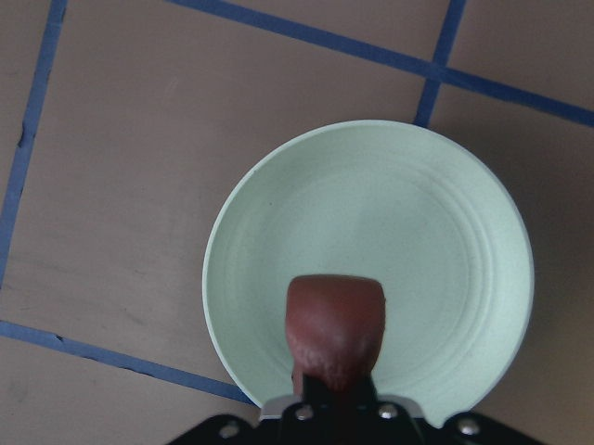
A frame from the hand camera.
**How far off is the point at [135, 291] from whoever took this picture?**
28.6 centimeters

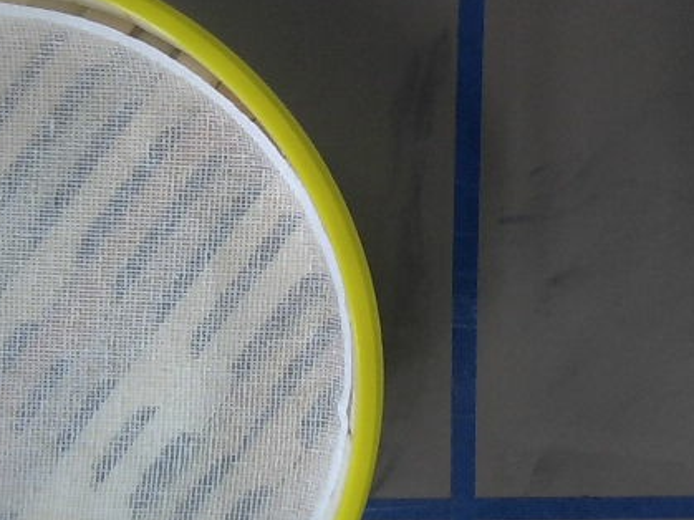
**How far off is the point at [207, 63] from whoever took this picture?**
18.0 centimeters

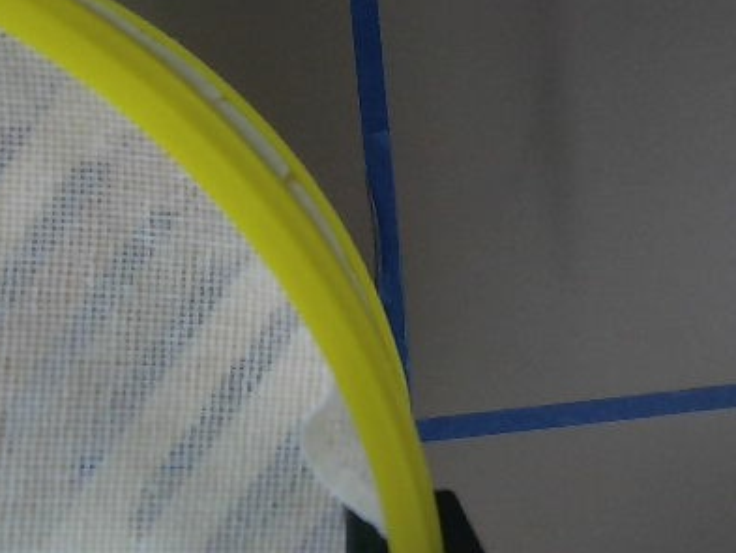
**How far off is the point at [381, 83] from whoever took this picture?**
31.0 centimeters

